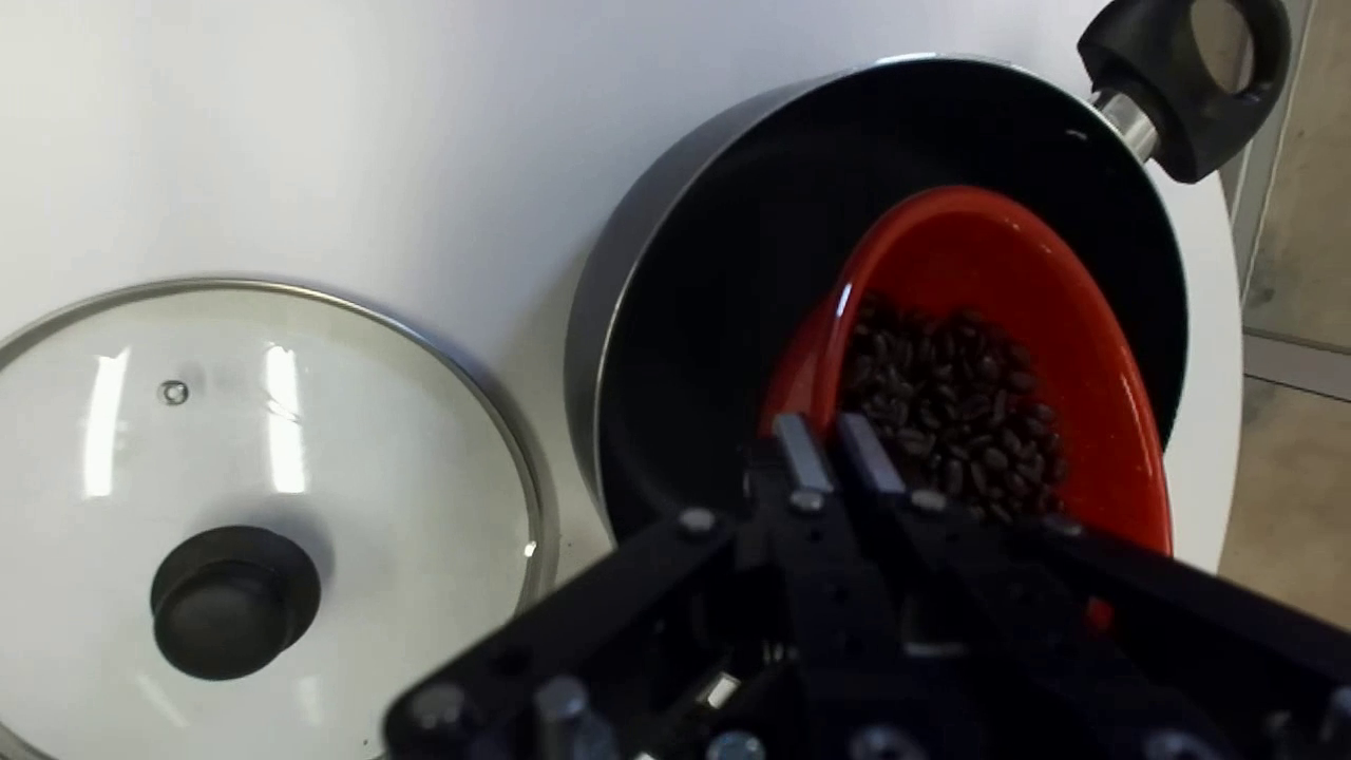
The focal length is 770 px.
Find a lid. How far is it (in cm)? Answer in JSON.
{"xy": [269, 505], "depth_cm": 33.0}
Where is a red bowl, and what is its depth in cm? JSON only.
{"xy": [958, 251], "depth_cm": 21.9}
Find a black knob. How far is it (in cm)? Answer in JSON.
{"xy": [236, 578], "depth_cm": 28.5}
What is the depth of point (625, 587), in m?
0.11
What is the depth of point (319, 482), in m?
0.33
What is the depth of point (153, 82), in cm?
28.3
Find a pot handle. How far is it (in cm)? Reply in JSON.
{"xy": [1137, 43], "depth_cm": 27.5}
